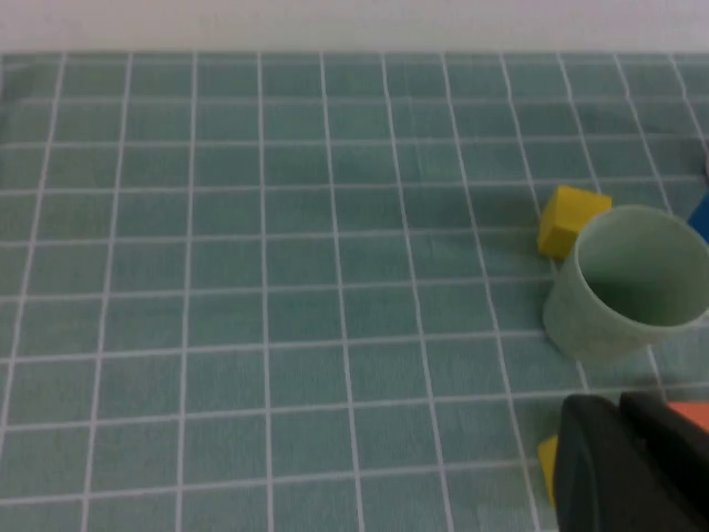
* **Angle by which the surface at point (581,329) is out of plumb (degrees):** 10
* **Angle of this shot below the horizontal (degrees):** 59
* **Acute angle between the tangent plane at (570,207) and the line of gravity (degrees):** 88
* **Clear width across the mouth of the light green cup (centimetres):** 7.3
